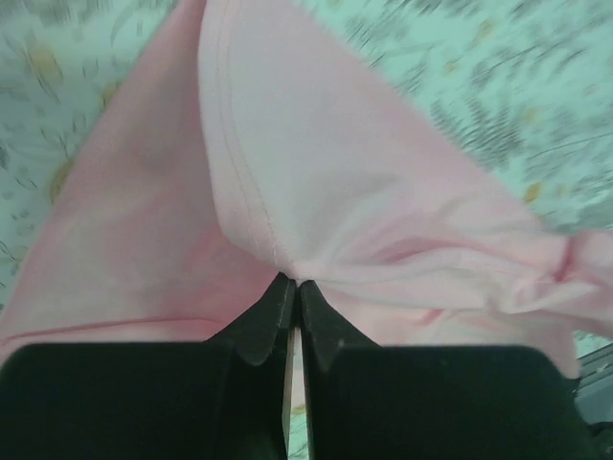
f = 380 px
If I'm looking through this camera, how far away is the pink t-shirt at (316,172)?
25.8 centimeters
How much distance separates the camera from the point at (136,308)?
24.2 centimeters
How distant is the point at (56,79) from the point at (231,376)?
21.7 centimeters
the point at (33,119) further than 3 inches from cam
yes
